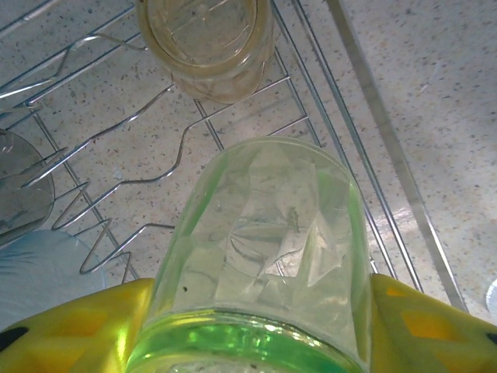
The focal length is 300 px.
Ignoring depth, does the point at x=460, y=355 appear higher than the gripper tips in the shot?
No.
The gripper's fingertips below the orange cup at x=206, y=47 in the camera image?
Yes.
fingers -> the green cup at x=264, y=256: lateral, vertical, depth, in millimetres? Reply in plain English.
About 3 mm to the right, 23 mm up and 9 mm back.
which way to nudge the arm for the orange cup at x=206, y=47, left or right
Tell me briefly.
Should be left.
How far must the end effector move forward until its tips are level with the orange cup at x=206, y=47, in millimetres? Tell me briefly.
Roughly 73 mm ahead of the tips.
